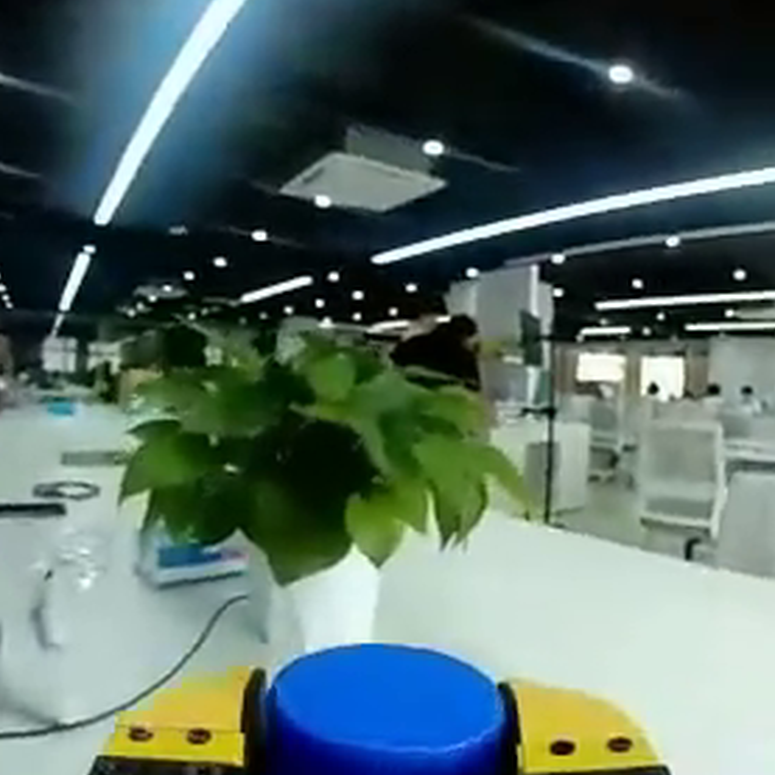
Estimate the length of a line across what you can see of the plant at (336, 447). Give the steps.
True span ≈ 21.9 cm
Edges: (280, 583), (376, 353)
Span in the image = √((376 - 280)² + (583 - 353)²) = 249 px
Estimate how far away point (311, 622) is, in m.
0.55
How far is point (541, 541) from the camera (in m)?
1.04
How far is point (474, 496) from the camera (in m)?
0.54
